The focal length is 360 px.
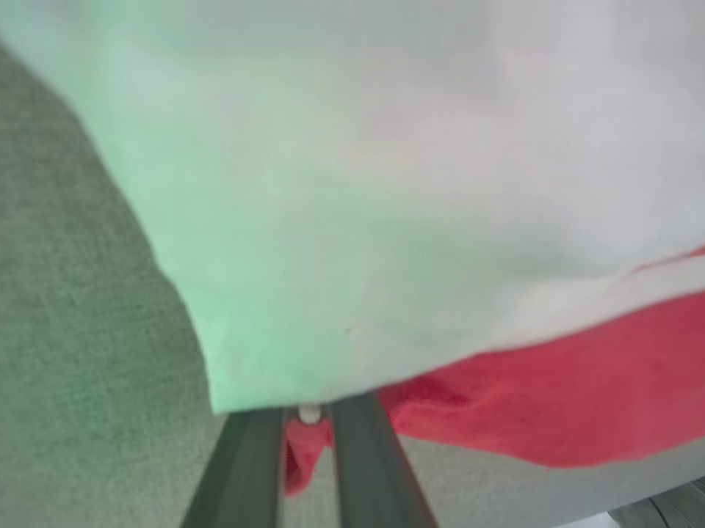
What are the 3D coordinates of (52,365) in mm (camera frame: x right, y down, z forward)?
(-64, 22, 68)

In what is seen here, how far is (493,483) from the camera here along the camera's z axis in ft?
0.503

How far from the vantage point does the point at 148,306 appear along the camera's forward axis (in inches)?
2.75

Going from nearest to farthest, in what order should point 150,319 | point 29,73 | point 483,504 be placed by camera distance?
point 29,73, point 150,319, point 483,504

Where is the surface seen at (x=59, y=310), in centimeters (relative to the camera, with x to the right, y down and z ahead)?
(-5.8, 0.9, 6.4)

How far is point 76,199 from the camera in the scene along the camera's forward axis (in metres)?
0.058

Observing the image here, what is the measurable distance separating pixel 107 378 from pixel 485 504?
16.5cm

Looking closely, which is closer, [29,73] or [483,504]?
[29,73]

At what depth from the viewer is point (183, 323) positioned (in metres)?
0.074

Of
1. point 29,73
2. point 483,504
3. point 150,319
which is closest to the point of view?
point 29,73

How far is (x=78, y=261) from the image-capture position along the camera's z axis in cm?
6.2

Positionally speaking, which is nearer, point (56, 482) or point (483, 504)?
point (56, 482)

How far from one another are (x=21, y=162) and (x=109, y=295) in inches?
1.09

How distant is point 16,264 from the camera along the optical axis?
0.192 feet

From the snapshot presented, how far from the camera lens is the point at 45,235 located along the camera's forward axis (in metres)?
0.059

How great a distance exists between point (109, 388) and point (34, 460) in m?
0.030

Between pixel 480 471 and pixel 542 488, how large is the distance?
0.052 metres

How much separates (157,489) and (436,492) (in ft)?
0.347

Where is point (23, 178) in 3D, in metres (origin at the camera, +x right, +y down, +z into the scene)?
(-0.055, -0.015, 0.054)

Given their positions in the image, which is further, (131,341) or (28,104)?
(131,341)

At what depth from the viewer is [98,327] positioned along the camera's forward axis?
68 mm

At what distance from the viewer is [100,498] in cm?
8.7
